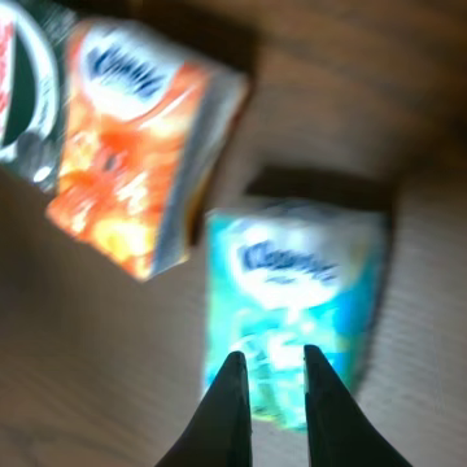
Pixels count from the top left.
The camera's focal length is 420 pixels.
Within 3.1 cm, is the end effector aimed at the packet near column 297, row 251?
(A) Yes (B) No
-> A
